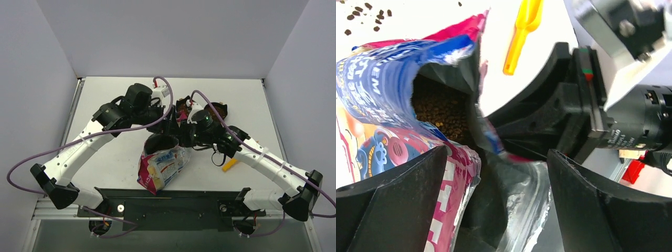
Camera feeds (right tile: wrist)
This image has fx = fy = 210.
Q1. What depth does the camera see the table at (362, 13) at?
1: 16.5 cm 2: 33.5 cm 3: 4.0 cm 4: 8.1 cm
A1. 2

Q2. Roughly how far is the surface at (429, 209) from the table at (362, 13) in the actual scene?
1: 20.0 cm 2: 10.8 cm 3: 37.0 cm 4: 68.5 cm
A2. 3

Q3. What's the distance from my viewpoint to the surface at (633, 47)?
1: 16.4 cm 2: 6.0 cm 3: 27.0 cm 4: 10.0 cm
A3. 4

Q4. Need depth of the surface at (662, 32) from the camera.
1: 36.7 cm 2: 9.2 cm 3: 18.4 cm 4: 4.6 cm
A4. 2

